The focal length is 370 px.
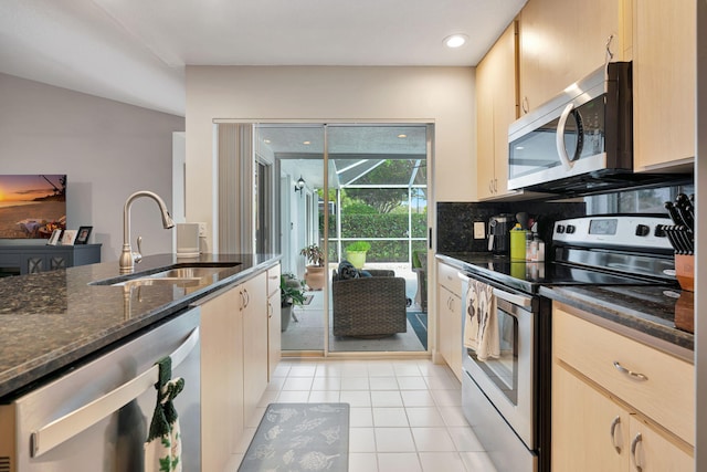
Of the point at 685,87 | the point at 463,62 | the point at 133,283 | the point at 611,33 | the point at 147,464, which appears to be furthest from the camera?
the point at 463,62

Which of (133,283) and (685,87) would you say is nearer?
(685,87)

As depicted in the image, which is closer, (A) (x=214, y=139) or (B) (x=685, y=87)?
(B) (x=685, y=87)

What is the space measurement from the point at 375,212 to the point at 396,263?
1.68 ft

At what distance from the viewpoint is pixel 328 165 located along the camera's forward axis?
326 centimetres

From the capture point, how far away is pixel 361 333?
3.35 m

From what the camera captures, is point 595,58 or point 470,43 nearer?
point 595,58

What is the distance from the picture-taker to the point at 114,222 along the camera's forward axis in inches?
181

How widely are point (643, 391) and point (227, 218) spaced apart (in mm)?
2946

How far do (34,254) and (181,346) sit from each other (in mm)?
4572

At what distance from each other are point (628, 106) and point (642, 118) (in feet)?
0.32

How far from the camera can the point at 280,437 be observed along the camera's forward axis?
2002 millimetres

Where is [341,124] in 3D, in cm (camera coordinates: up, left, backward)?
(95, 10, -316)

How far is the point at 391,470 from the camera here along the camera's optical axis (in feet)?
5.67

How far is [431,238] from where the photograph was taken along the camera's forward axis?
10.5ft

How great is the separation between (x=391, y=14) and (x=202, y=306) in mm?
2055

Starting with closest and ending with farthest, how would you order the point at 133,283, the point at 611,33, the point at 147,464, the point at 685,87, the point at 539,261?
the point at 147,464
the point at 685,87
the point at 611,33
the point at 133,283
the point at 539,261

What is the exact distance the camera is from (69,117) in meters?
4.61

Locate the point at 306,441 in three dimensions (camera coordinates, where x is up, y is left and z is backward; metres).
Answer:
(-1.09, 0.25, -1.96)

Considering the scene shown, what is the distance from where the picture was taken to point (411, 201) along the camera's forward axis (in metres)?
3.34

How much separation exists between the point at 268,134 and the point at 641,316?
9.91ft

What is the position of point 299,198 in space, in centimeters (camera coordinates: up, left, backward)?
(35, 50, -349)

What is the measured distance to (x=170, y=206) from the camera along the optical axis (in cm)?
456
